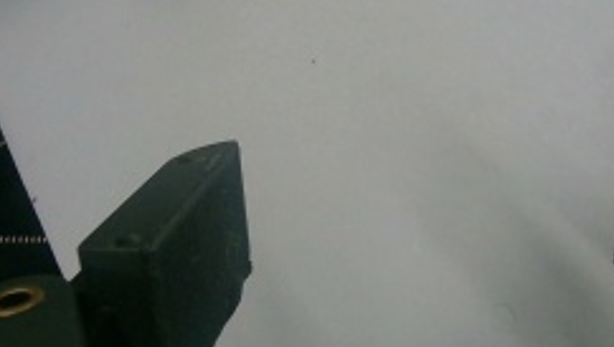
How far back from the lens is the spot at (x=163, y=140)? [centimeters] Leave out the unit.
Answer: 21.1
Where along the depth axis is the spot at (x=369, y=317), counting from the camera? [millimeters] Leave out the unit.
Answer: 148
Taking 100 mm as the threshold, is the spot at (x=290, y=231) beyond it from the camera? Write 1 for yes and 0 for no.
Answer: 1
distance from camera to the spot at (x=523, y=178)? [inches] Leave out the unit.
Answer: 5.7
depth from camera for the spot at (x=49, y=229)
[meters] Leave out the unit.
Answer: 0.215
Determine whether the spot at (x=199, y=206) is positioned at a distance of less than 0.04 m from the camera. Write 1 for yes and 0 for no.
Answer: 0
